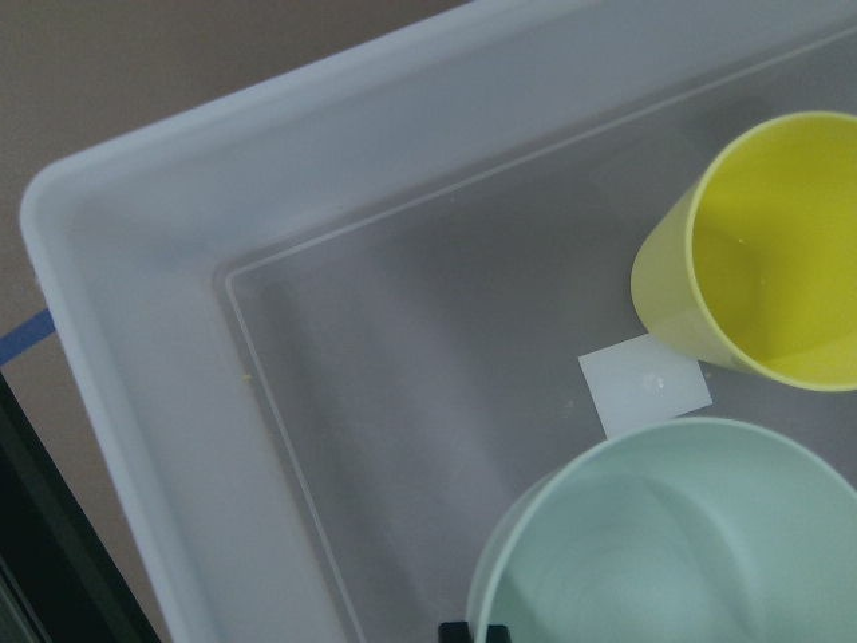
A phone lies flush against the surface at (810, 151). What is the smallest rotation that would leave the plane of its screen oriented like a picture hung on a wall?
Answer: 8°
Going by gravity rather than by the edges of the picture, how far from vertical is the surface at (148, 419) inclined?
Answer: 3°
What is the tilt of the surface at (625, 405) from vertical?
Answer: 88°
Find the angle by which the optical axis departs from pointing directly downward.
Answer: 5°
